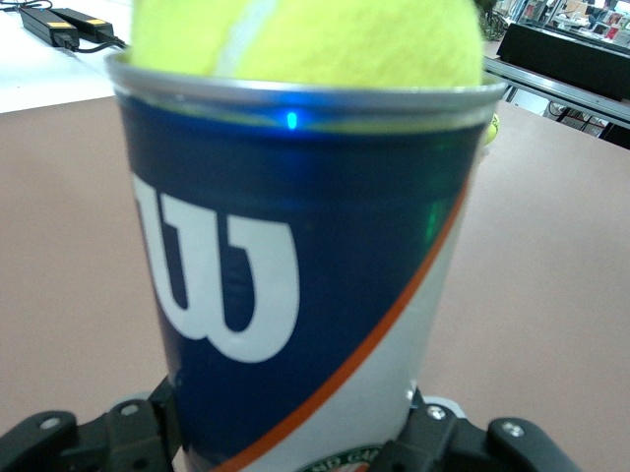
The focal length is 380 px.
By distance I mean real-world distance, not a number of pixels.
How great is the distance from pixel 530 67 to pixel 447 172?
1.81 meters

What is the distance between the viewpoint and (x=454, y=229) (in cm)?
9.2

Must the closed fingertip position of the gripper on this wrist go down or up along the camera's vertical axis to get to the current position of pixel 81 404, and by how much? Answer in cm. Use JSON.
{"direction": "down", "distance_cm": 3.0}

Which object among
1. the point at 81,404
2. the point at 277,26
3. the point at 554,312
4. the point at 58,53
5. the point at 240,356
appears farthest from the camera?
the point at 58,53

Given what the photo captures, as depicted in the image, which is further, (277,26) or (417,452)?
(417,452)

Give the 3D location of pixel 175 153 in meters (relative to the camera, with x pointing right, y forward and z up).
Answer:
(-0.026, 0.069, 0.016)

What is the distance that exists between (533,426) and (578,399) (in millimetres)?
244

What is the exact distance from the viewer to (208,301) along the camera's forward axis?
0.265 ft

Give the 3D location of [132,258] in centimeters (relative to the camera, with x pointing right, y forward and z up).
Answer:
(-14.9, 30.5, -1.4)

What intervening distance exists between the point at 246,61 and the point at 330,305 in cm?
4.7

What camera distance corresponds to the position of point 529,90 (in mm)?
1544

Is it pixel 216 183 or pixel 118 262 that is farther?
pixel 118 262

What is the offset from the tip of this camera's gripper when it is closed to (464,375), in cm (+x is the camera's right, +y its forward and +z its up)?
(12.0, 12.0, -3.9)

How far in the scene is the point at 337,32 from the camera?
6.2 centimetres

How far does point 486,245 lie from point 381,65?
41.1 cm

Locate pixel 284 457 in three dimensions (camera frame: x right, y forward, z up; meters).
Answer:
(-0.008, 0.095, -0.055)

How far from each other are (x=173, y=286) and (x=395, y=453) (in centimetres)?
6.3

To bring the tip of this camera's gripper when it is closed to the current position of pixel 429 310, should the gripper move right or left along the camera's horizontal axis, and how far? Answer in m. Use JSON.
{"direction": "right", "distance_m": 0.039}

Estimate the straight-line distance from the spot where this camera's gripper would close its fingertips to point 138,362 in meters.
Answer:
0.13

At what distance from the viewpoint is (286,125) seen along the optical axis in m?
0.06

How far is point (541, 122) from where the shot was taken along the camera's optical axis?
3.007 feet

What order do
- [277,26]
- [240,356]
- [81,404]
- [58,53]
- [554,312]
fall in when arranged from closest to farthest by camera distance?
[277,26], [240,356], [81,404], [554,312], [58,53]

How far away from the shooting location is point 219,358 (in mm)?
87

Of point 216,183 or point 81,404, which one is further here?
point 81,404

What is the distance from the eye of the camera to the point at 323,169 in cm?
6.5

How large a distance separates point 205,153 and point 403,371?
70 millimetres

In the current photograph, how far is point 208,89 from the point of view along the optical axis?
0.06 meters
